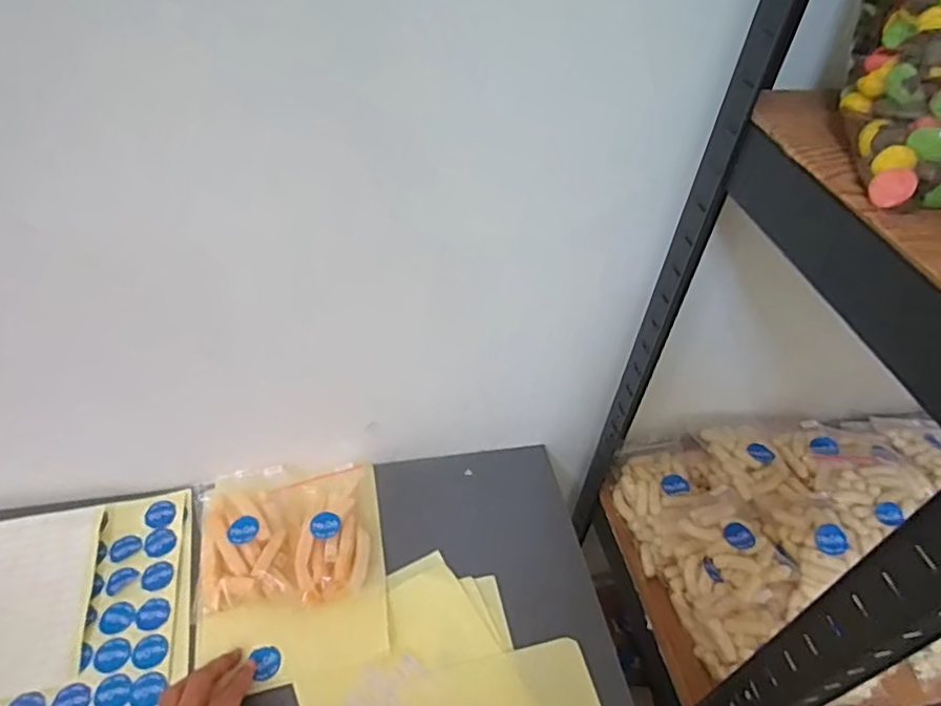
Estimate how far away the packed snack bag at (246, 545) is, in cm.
58.5
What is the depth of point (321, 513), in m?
0.578
